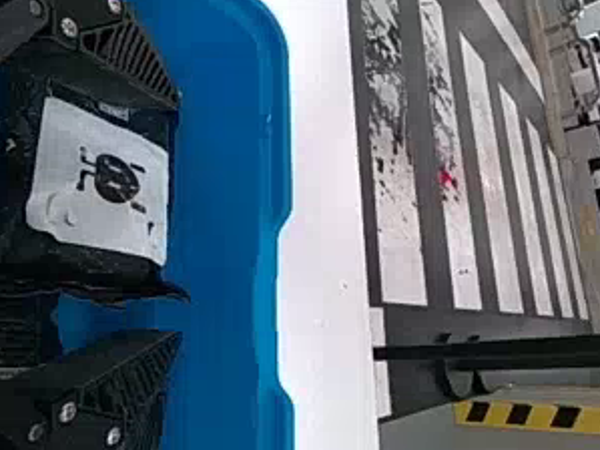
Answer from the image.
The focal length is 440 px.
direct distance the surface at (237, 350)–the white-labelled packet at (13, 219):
0.101 m.
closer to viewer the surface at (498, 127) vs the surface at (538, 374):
The surface at (538, 374).
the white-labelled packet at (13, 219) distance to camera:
0.155 m.
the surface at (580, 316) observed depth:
4.657 m.
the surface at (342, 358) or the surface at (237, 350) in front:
The surface at (237, 350).
